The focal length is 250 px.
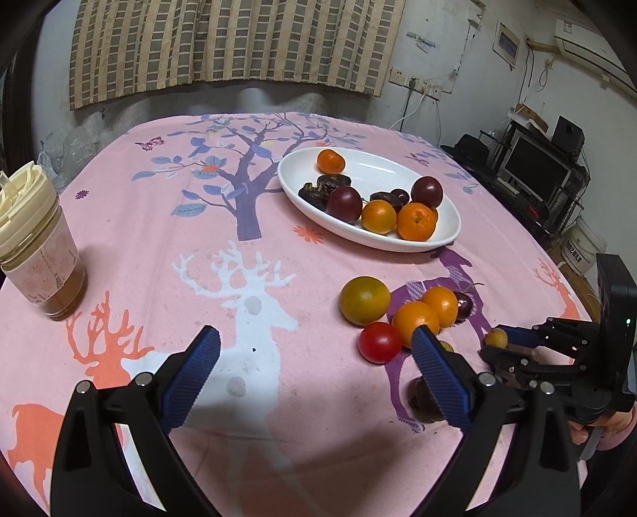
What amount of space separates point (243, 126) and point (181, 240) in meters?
0.39

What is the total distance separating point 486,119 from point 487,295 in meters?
1.54

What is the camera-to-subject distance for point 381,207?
0.25 metres

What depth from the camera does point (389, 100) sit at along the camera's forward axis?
99.2 cm

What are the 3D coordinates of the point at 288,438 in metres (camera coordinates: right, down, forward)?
(-0.016, 0.107, 0.120)

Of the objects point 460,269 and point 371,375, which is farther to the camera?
point 460,269

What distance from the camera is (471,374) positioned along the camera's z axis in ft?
0.23

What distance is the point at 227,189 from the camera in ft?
0.96

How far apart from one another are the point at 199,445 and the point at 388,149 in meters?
0.64

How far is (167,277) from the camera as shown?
18.4 cm

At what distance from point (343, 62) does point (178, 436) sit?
108.0cm

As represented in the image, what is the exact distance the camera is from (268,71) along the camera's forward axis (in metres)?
0.75

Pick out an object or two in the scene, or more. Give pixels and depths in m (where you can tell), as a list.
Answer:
- white oval plate (446, 238)
- yellow-green citrus (364, 300): 0.173 m
- pink deer-print cloth (247, 246): 0.227 m
- small yellow-brown longan (497, 338): 0.176 m
- red tomato (379, 342): 0.157 m

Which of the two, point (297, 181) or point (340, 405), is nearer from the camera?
point (340, 405)

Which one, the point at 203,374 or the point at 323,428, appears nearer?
the point at 203,374

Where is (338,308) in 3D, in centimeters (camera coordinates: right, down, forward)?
(1.9, 3.8, 19.7)

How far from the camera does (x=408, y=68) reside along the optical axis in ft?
2.86

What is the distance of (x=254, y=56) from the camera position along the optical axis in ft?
2.32
